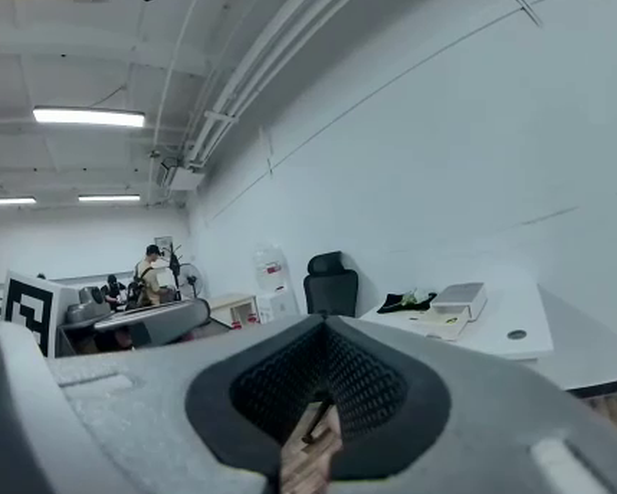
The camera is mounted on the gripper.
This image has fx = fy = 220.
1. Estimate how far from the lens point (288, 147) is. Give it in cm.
194.0 cm.
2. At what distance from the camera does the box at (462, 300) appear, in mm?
788 mm.
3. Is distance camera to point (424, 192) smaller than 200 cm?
Yes.
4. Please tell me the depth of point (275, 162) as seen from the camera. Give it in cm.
212.7 cm.
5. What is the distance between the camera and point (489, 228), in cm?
88.9 cm.
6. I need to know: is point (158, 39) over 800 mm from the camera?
Yes.
